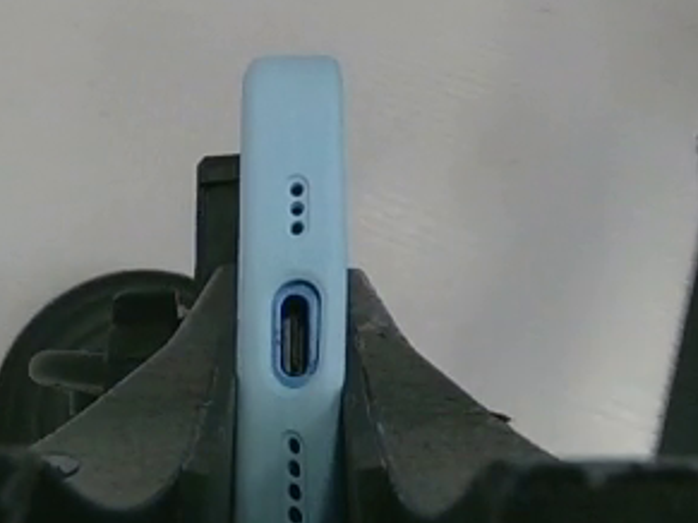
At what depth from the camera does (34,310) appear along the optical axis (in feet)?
1.232

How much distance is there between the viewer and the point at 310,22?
0.424 m

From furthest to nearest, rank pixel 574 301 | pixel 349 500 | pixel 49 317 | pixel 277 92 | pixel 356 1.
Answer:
pixel 356 1
pixel 574 301
pixel 49 317
pixel 277 92
pixel 349 500

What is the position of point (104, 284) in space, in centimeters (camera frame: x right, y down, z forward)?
(-9.7, 0.9, 37.2)

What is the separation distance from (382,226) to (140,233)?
0.101m

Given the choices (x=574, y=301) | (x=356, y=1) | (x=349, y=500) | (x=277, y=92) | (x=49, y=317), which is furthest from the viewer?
(x=356, y=1)

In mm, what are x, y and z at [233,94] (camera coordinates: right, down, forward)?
(-51, -74, 410)

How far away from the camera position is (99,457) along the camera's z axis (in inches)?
3.04

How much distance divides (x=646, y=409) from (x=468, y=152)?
0.127 meters

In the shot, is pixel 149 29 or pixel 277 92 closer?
pixel 277 92

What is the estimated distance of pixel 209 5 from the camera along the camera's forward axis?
0.422 m

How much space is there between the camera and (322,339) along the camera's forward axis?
0.346 feet

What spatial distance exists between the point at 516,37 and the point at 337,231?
0.344m

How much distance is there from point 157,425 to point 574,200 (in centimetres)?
34.4

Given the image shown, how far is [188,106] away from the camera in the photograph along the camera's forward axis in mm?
407

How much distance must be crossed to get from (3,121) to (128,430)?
0.348m

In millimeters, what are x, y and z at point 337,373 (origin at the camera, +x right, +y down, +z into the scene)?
(-1, 12, 104)

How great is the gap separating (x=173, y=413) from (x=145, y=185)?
0.317 m

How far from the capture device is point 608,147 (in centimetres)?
41.7

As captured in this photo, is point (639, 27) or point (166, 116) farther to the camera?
point (639, 27)

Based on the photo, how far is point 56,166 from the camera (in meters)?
0.394

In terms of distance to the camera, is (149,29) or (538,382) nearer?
(538,382)

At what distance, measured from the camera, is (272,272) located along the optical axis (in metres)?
0.108
